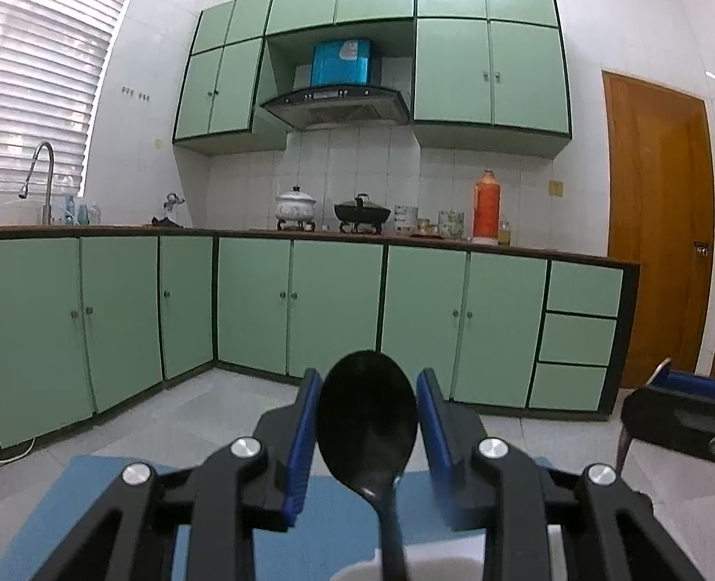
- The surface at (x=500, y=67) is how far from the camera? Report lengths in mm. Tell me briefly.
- Looking through the camera, the surface at (x=500, y=67) is about 1495 millimetres away.
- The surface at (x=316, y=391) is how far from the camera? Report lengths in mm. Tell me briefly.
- Looking through the camera, the surface at (x=316, y=391) is about 113 millimetres away.
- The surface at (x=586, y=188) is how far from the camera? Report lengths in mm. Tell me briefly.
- Looking through the camera, the surface at (x=586, y=188) is about 1850 millimetres away.
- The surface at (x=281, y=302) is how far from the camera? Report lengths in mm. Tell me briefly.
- Looking through the camera, the surface at (x=281, y=302) is about 1854 millimetres away.
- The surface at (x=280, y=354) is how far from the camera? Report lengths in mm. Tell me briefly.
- Looking through the camera, the surface at (x=280, y=354) is about 1896 millimetres away.
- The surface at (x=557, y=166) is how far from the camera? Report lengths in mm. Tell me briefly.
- Looking through the camera, the surface at (x=557, y=166) is about 1889 millimetres away.
